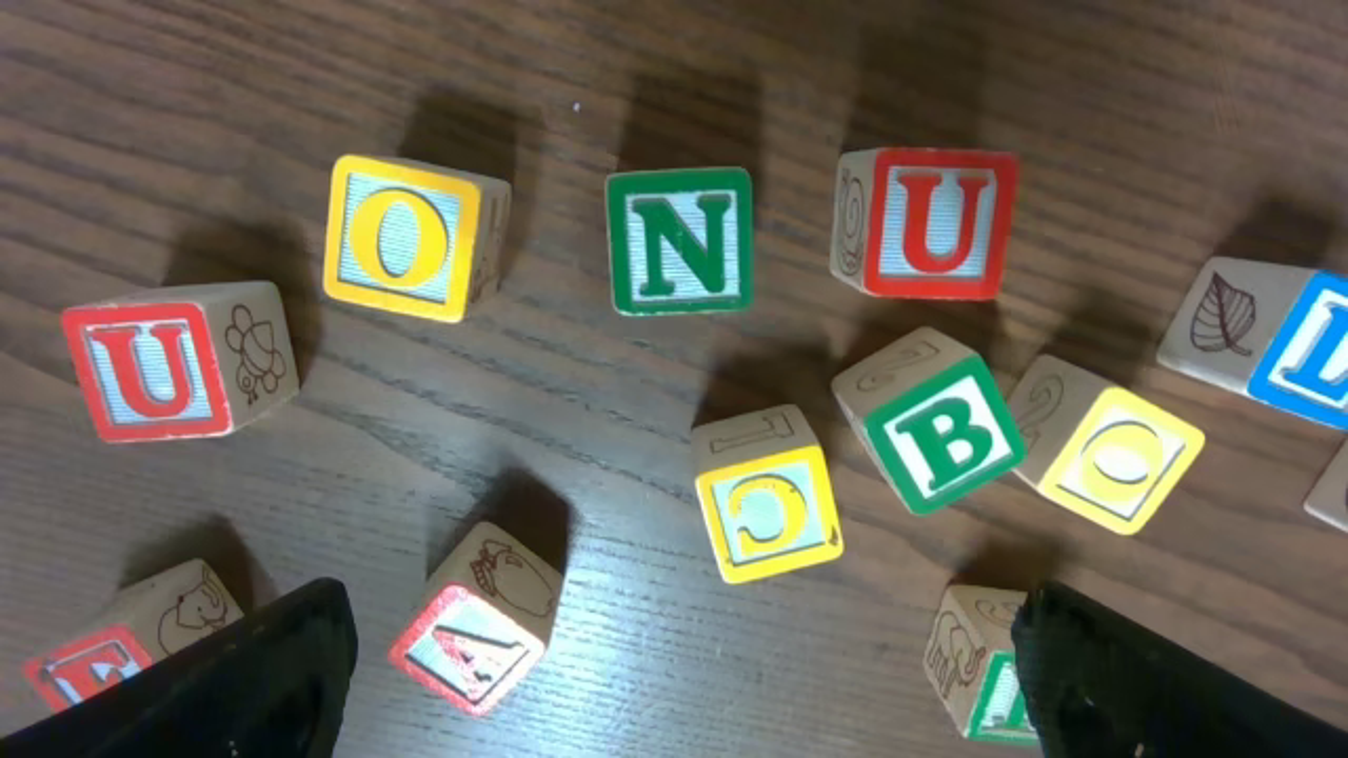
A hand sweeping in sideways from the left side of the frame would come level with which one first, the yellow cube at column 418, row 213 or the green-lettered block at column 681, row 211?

The yellow cube

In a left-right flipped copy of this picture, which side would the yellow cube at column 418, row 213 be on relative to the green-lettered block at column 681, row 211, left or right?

Right

